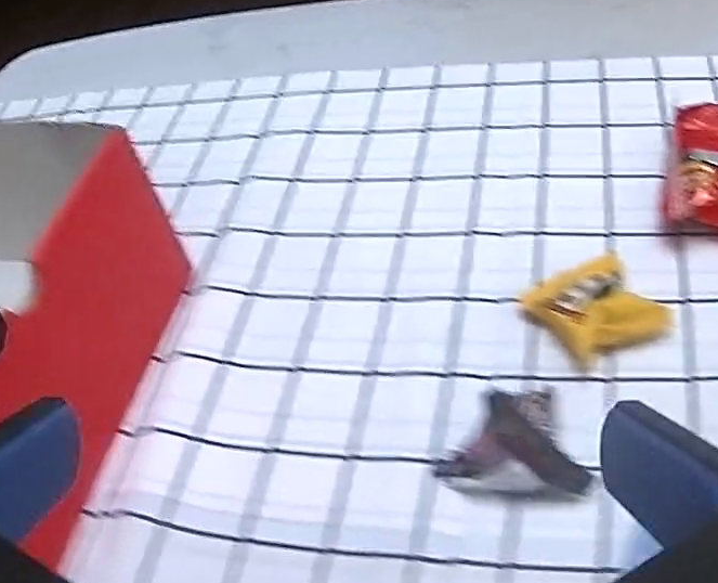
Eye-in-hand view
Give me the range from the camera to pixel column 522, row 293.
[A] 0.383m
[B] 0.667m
A
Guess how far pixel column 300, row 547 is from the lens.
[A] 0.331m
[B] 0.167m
A
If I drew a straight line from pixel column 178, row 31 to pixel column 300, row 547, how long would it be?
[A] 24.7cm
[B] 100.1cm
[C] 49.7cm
C
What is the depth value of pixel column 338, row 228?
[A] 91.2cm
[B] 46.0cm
B
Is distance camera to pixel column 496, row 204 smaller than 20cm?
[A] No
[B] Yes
A
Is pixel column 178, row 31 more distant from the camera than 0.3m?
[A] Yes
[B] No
A
